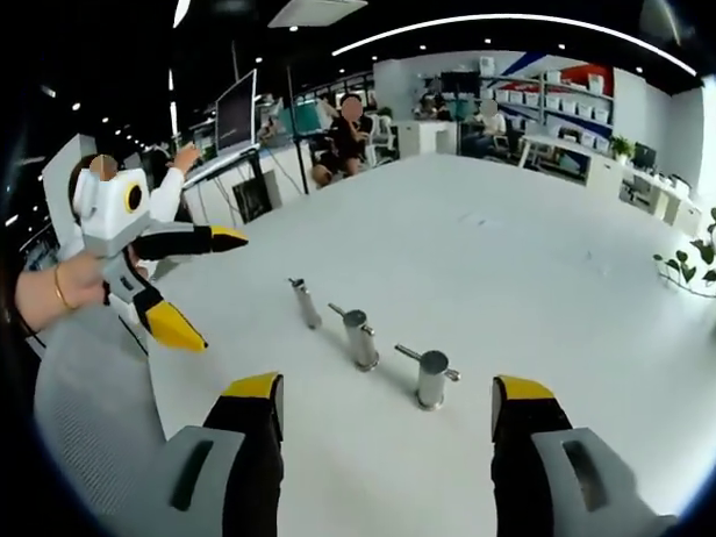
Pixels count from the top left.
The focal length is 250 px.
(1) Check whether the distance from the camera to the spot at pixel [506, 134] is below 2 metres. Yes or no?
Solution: no
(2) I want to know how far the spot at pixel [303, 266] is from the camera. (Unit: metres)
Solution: About 0.380 metres.
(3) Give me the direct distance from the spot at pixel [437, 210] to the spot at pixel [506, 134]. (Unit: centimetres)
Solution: Straight line: 400.4 centimetres.
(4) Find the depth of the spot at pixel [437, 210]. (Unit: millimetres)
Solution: It's 482 millimetres away.
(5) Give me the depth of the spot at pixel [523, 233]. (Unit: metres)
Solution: Close to 0.373 metres.
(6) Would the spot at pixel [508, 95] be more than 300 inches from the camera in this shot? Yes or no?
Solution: no
